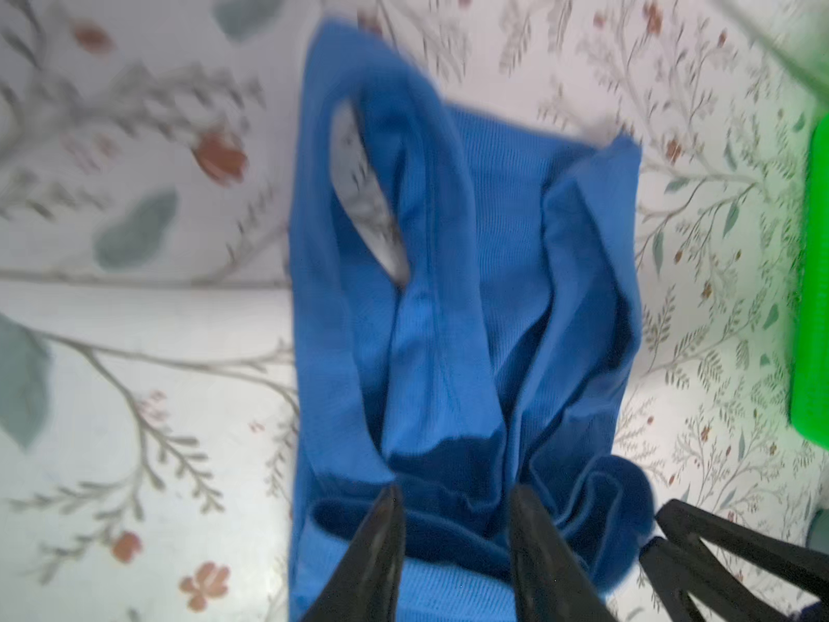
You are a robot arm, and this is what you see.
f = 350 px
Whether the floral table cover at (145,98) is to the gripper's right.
no
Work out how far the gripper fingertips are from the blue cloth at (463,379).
6.6 cm
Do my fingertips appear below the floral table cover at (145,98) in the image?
yes
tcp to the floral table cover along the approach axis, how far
7.0 cm
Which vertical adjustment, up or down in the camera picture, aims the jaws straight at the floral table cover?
up
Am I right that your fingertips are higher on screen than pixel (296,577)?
yes
